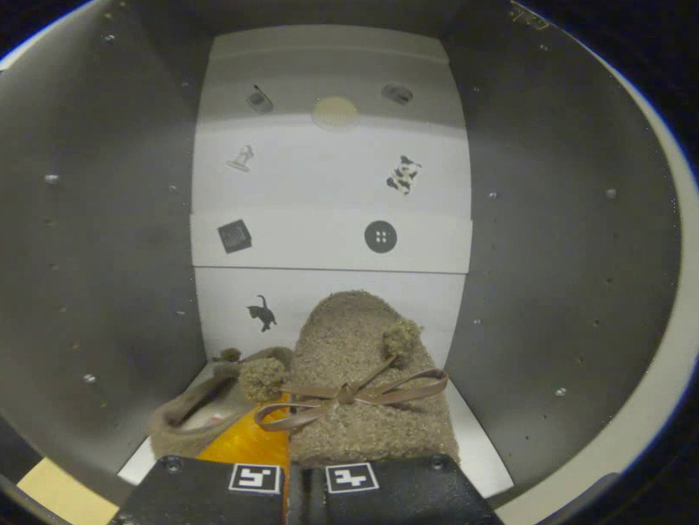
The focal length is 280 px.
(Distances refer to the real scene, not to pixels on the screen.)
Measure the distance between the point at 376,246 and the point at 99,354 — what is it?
0.954 ft

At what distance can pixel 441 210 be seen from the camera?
0.307 metres

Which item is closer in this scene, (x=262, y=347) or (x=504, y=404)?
(x=504, y=404)

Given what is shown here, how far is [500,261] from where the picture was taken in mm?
255

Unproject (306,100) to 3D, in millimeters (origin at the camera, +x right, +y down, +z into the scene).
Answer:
(-39, -222, 270)

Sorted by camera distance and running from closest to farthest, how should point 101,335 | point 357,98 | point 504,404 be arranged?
point 101,335 < point 504,404 < point 357,98

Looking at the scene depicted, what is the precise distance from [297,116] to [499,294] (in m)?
0.310

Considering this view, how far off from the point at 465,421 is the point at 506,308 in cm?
14.8

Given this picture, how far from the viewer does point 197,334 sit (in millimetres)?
290

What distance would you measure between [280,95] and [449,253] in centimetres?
29.6

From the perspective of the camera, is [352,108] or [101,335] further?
[352,108]

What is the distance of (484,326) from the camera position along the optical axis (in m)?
0.272

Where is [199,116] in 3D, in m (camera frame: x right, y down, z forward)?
(-0.172, -0.214, 0.257)

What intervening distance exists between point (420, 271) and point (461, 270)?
0.056 metres

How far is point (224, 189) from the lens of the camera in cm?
28.0

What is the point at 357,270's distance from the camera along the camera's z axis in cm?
30.6

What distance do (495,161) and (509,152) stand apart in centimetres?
2.9

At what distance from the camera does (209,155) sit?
0.270 m

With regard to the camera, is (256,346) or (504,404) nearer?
(504,404)

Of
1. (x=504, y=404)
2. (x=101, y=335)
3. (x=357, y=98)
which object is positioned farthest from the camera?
(x=357, y=98)

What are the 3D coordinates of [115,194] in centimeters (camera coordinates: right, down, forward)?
(-17.6, -6.6, 14.9)

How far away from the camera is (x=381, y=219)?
30.2 centimetres

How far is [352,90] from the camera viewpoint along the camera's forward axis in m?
0.272
